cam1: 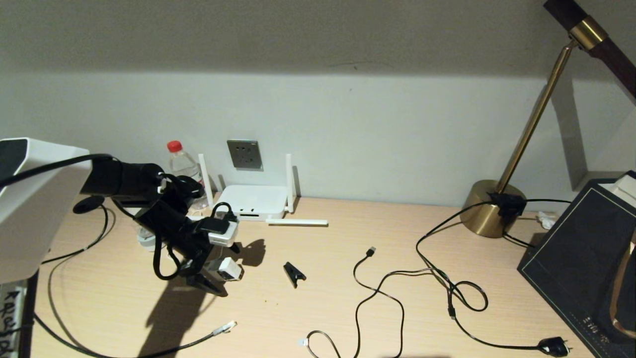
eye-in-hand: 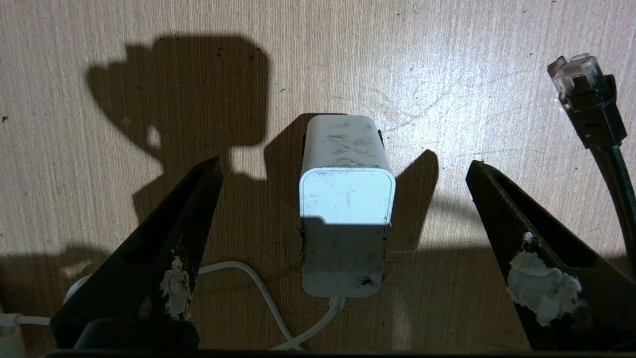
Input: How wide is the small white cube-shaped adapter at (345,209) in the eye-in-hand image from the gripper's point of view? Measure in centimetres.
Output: 2.7 cm
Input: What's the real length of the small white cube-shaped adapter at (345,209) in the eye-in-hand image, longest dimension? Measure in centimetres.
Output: 6.4 cm
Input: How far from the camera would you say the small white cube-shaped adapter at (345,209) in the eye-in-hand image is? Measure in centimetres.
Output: 9.5 cm
